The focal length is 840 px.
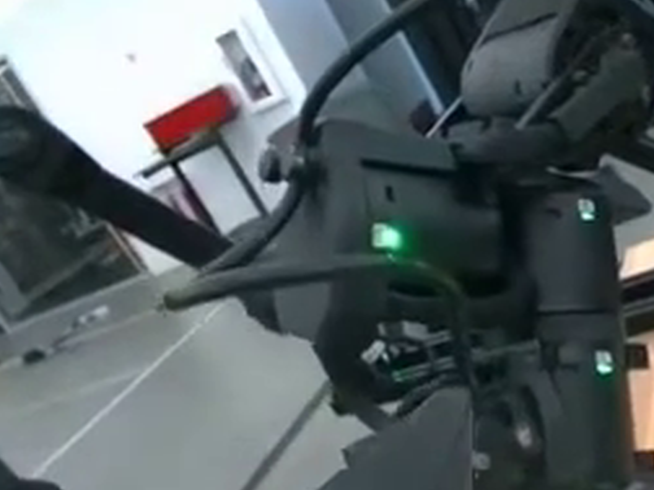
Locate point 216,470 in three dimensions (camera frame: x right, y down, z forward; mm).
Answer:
(-372, 796, 3066)

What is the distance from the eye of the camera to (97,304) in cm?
592.0

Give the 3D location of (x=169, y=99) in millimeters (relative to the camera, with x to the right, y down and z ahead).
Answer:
(-959, -923, 5720)

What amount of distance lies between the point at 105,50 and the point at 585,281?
5.700 metres

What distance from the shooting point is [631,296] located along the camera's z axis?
2.229 ft

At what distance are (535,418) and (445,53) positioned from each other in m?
0.387

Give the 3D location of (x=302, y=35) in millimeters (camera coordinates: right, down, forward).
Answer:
(-132, -1367, 5673)

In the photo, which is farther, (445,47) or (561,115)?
(445,47)

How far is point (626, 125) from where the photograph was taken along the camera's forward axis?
314mm

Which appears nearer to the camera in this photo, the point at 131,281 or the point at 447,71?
the point at 447,71

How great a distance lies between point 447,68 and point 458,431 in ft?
1.819

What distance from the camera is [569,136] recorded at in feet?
0.971

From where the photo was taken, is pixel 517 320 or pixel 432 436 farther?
pixel 517 320

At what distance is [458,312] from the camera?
0.295 metres

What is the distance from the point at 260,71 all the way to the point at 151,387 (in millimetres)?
2277

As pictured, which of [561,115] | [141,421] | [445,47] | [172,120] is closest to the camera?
[561,115]

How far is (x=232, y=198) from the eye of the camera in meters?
5.823

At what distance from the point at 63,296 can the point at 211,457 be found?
2909mm

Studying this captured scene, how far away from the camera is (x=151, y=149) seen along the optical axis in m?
5.786

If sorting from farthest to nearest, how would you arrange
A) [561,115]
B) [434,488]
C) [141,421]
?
[141,421] → [561,115] → [434,488]

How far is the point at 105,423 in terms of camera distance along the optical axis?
4.187 m

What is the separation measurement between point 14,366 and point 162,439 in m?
2.559

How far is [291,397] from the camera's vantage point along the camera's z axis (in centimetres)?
330.3
